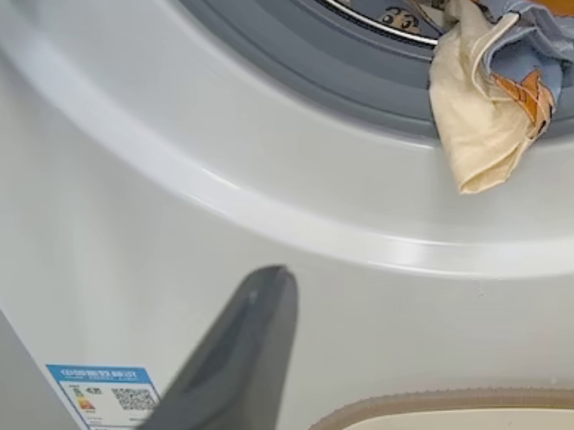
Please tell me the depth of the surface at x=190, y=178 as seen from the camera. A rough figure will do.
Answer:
38 cm.
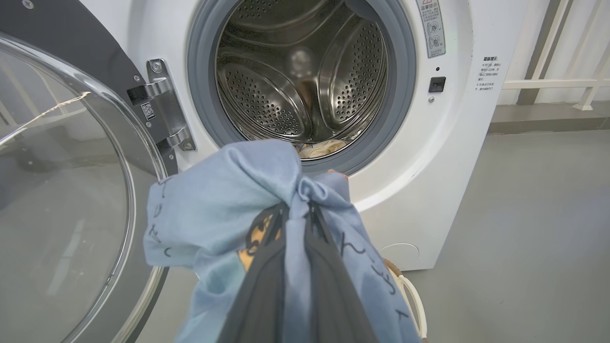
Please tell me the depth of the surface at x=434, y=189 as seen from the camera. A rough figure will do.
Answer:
42 cm.
